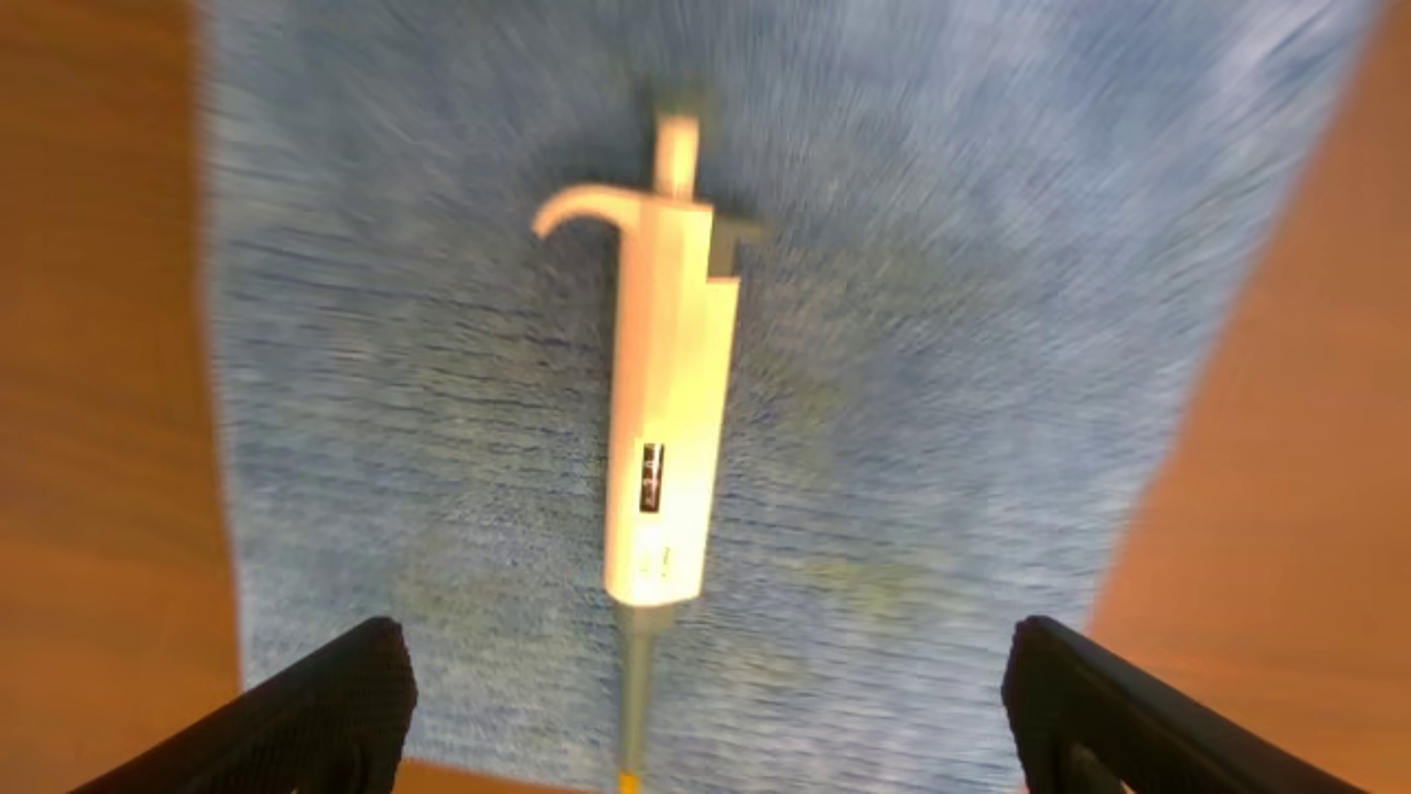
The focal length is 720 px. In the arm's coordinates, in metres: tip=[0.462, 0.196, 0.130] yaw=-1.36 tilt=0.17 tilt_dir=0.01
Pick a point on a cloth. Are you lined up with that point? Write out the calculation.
Cloth: pixel (995, 331)
Spot straight below the gripper: (705, 403)
Offset right in the image ~ 0.088 m
Offset up in the image ~ 0.017 m
Image right, in the arm's axes = (cos(yaw), sin(yaw)) = (cos(-1.36), sin(-1.36)) = (0.209, -0.978)
Image up, in the arm's axes = (-sin(yaw), cos(yaw)) = (0.978, 0.209)
Move = offset right * image right + offset up * image up = 0.088 * (0.209, -0.978) + 0.017 * (0.978, 0.209) = (0.035, -0.083) m
Goal = tip + move = (0.462, 0.196) + (0.035, -0.083) = (0.497, 0.113) m
Length of the move = sqrt(0.035**2 + (-0.083)**2) = 0.090 m
Lined up (within 0.02 m)? 0.090 >= 0.02, so no
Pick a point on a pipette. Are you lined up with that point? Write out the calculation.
Pipette: pixel (669, 409)
Spot straight below the gripper: (705, 403)
Offset right in the image ~ -0.010 m
Offset up in the image ~ -0.001 m
Image right, in the arm's axes = (cos(yaw), sin(yaw)) = (cos(-1.36), sin(-1.36)) = (0.209, -0.978)
Image up, in the arm's axes = (-sin(yaw), cos(yaw)) = (0.978, 0.209)
Move = offset right * image right + offset up * image up = -0.010 * (0.209, -0.978) + (-0.001) * (0.978, 0.209) = (-0.003, 0.010) m
Goal = tip + move = (0.462, 0.196) + (-0.003, 0.010) = (0.459, 0.206) m
Length of the move = sqrt((-0.003)**2 + 0.010**2) = 0.010 m
Lined up (within 0.02 m)? 0.010 < 0.02, so yes
